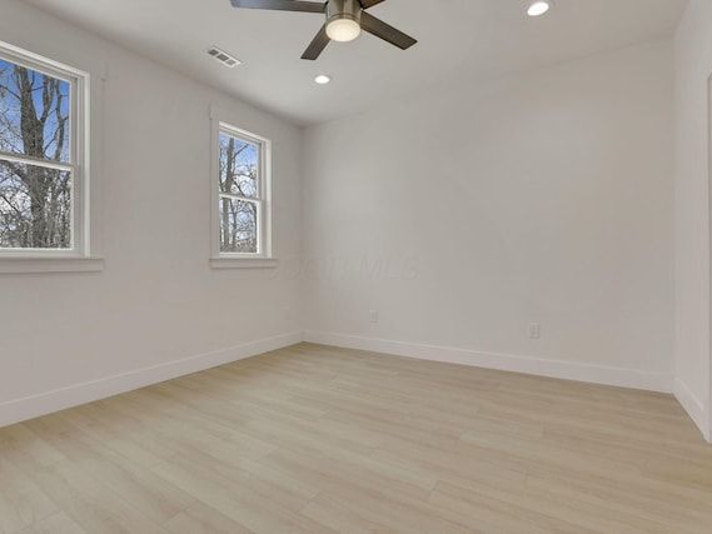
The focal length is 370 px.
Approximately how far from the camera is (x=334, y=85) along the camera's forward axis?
370cm

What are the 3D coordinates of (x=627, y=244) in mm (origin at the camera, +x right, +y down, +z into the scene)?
(2215, -186, 3149)

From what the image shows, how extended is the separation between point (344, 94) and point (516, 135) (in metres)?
1.76

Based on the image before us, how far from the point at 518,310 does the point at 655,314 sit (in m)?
0.99

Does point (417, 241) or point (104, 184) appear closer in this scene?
point (104, 184)

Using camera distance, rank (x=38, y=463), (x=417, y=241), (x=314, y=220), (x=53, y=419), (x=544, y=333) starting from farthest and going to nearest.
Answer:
(x=314, y=220)
(x=417, y=241)
(x=544, y=333)
(x=53, y=419)
(x=38, y=463)

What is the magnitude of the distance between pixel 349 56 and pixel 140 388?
3283mm

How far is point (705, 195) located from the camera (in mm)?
2314

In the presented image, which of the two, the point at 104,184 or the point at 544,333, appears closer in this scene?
the point at 104,184

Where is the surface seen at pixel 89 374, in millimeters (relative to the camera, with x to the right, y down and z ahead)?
(-2009, 809, 2703)

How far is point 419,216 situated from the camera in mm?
4056

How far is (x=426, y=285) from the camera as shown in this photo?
4.02 metres

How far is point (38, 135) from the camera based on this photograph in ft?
8.30

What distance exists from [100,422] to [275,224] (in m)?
2.72

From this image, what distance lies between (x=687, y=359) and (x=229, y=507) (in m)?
3.10

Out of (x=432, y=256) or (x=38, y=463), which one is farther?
(x=432, y=256)

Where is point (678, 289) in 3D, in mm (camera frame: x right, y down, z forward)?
(2429, 169, 2923)

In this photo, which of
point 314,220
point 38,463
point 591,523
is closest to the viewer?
point 591,523

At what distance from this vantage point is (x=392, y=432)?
7.52ft

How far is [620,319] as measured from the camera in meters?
3.19

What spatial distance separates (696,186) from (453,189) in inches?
72.3

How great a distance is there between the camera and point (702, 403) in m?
2.35

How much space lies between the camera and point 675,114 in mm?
2982
